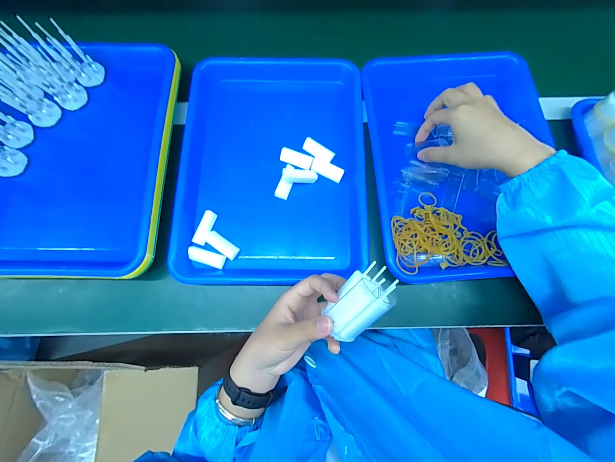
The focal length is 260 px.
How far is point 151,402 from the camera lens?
0.548 m

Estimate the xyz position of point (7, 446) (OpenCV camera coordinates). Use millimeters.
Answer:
(-547, 393, 477)

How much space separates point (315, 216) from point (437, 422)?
10.14 inches

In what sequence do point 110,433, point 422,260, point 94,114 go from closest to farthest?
point 422,260, point 94,114, point 110,433

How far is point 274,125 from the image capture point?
402mm

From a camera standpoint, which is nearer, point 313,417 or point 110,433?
point 313,417

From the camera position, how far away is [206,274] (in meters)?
0.337

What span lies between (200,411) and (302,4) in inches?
35.98

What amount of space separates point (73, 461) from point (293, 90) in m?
0.739

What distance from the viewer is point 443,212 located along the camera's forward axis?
354mm

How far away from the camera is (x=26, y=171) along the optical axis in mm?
364

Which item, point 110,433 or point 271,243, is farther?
point 110,433

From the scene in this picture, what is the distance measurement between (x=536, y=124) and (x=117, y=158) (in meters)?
0.659

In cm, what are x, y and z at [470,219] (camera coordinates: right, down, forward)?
(22.5, -1.6, 36.1)

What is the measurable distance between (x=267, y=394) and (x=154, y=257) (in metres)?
0.213

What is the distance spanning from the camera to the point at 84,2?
1.890 ft

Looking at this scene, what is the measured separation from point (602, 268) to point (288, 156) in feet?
1.157

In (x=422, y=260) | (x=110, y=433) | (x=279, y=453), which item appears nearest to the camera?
(x=279, y=453)

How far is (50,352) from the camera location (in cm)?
94.6

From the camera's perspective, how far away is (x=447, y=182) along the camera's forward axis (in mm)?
367

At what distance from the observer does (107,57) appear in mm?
392

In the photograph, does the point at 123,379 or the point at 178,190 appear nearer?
the point at 178,190

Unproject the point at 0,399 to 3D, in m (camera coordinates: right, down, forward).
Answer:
(-0.573, 0.315, 0.489)
